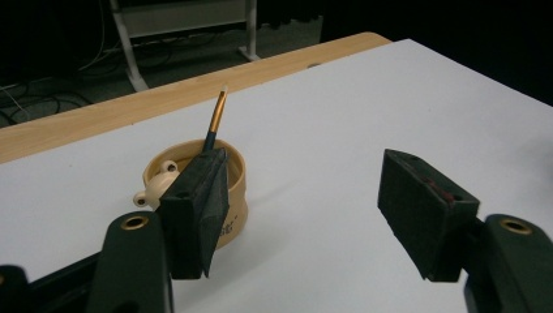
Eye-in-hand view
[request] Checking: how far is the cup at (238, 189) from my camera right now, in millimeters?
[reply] Depth: 218 millimeters.
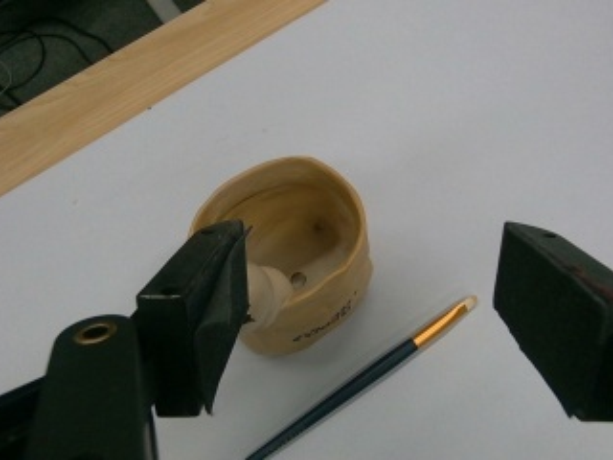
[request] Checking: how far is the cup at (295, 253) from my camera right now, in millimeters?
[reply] Depth: 247 millimeters.
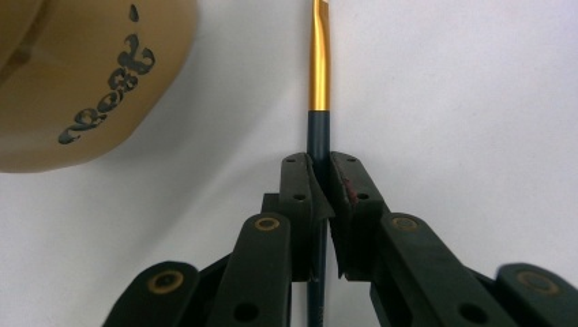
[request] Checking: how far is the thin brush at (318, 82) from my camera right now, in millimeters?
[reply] Depth: 100 millimeters.
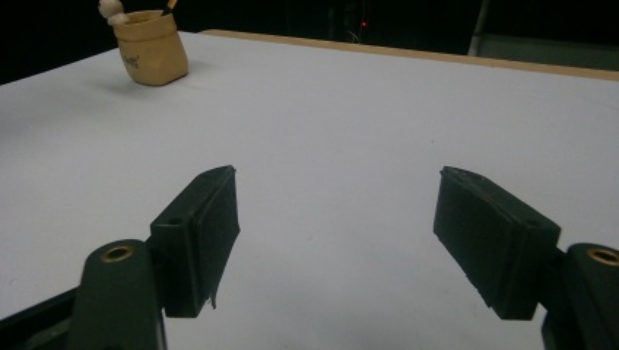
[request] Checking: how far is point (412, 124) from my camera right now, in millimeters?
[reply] Depth: 287 millimeters.
